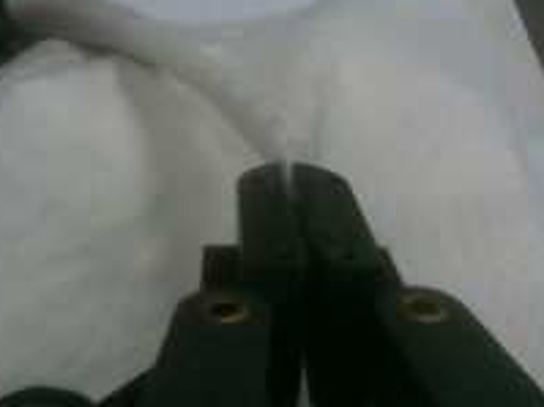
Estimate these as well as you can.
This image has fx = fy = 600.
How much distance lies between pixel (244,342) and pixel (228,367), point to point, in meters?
0.004 m
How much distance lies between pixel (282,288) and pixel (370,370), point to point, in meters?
0.015 m
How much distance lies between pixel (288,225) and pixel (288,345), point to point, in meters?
0.018 m
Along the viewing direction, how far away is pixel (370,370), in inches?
2.9 in
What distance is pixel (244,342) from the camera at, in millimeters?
65 mm
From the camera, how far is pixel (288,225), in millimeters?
89 mm
